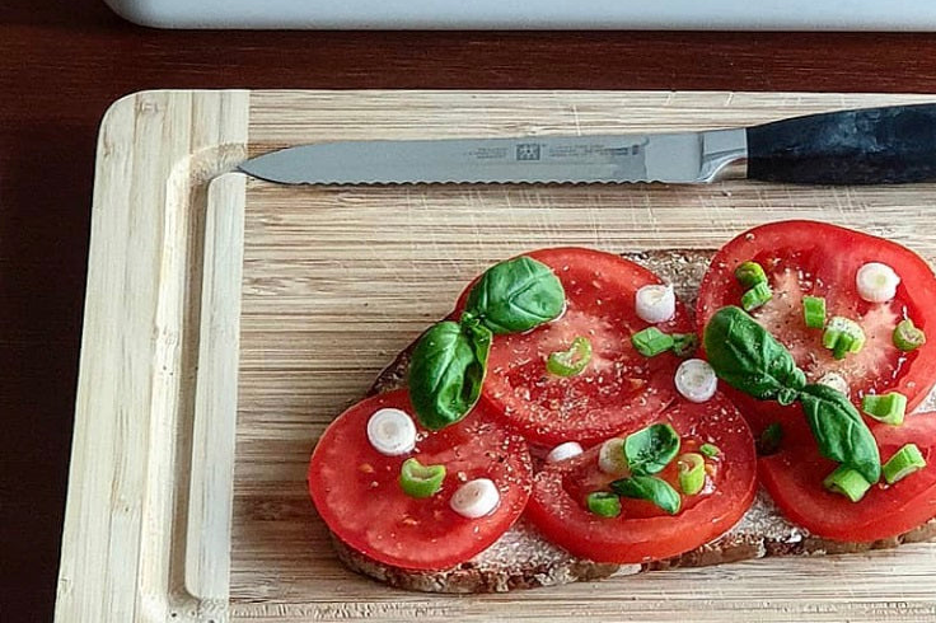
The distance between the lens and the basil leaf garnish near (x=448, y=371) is 862 millimeters.
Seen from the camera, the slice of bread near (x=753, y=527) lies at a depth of 869 millimeters.
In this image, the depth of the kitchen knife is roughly 924 millimeters.
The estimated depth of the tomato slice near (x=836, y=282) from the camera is 900 millimeters.
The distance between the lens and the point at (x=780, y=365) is 863 millimeters.
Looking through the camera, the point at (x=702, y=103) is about 941 millimeters away.
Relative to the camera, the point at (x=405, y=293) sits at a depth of 914 millimeters.
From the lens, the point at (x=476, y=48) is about 972 millimeters away.
